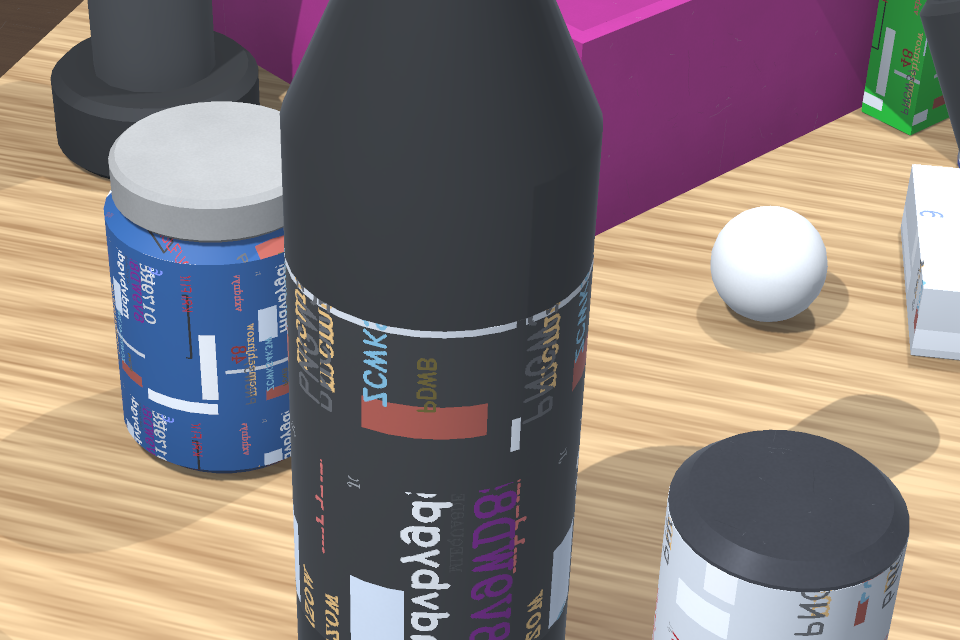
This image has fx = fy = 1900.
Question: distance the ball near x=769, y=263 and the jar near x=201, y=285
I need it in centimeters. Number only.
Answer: 21.5

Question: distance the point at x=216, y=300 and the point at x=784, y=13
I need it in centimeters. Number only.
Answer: 30.8

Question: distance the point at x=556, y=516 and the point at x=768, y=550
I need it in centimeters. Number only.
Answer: 9.8

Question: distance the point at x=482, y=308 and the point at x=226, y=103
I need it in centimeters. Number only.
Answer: 21.1

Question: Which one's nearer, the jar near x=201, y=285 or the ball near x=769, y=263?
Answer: jar

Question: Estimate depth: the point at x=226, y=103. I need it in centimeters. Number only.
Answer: 61.7

